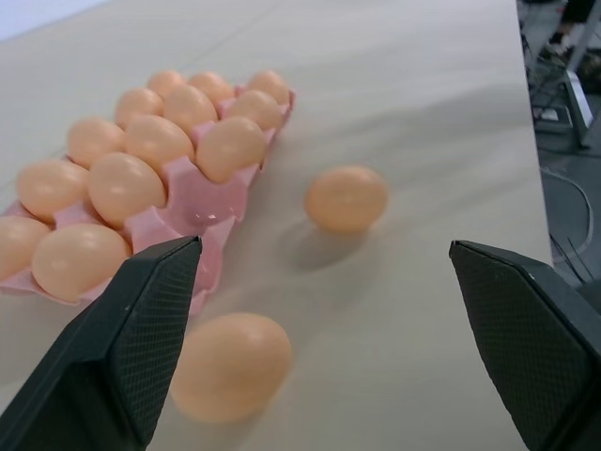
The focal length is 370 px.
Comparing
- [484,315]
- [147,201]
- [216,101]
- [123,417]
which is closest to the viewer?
[123,417]

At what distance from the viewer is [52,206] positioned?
0.199 m

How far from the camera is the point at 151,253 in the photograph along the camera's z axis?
8.2 cm

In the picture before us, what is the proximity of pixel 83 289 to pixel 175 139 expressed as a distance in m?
0.096

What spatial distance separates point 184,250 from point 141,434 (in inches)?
1.56

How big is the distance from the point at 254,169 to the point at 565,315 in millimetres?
192

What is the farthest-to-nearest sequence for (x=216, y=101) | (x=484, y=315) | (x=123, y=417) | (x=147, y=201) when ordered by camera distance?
(x=216, y=101) → (x=147, y=201) → (x=484, y=315) → (x=123, y=417)

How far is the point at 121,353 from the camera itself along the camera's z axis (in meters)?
0.059

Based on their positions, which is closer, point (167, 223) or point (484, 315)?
point (484, 315)

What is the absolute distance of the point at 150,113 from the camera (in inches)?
10.11

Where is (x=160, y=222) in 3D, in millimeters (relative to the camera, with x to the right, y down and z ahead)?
(-73, -2, 194)

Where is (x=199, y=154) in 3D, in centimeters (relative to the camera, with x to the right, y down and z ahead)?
(-6.2, -4.5, 22.9)

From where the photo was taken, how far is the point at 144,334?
0.066 meters

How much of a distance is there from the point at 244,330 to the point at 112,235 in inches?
4.03

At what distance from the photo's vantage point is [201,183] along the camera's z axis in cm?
22.0

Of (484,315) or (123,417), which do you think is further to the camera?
(484,315)

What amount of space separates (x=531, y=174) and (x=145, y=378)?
10.98 inches

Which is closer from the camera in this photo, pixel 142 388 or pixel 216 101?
pixel 142 388

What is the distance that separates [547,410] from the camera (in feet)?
0.210

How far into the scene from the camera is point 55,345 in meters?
0.059

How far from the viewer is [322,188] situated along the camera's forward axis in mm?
206

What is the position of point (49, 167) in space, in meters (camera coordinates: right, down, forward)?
(-0.137, -0.032, 0.201)
